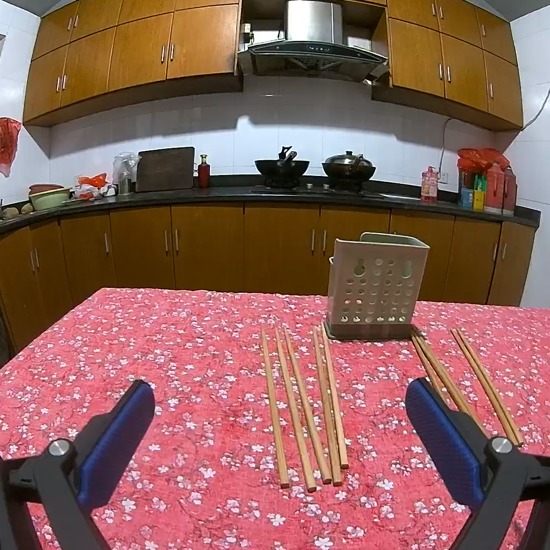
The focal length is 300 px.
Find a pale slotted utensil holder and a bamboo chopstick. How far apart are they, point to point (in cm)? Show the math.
Pale slotted utensil holder: pixel (377, 272), depth: about 38.6 cm
Bamboo chopstick: pixel (322, 463), depth: about 22.2 cm
Offset in the image plane: about 19.4 cm
Depth offset = 38.6 - 22.2 = 16.4 cm
Straight-line distance = sqrt(offset in the image plane^2 + depth offset^2) = sqrt(19.4^2 + 16.4^2) = 25.4 cm
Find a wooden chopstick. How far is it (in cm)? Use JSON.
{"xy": [267, 369], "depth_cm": 34.5}
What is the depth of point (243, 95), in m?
1.68
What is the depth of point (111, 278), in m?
1.54
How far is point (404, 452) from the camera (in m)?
0.23
